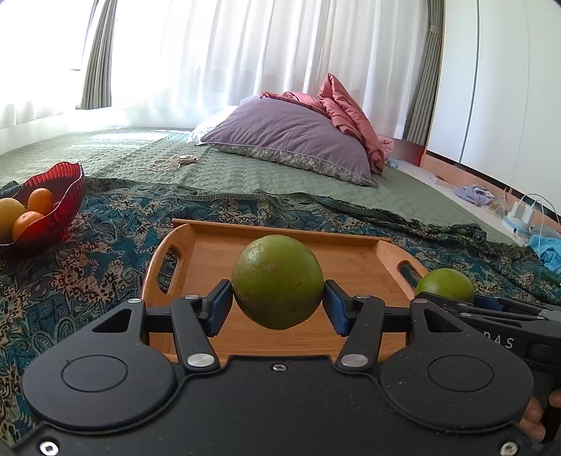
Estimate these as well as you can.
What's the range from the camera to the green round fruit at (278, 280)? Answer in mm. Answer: 128 millimeters
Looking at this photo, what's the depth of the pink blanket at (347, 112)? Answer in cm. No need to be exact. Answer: 108 centimeters
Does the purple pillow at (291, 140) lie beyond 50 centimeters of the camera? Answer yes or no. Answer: Yes
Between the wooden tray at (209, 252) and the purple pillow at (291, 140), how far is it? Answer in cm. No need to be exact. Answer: 69 centimeters
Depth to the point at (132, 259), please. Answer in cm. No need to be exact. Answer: 31 centimeters
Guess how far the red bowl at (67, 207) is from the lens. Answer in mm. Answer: 278 millimeters
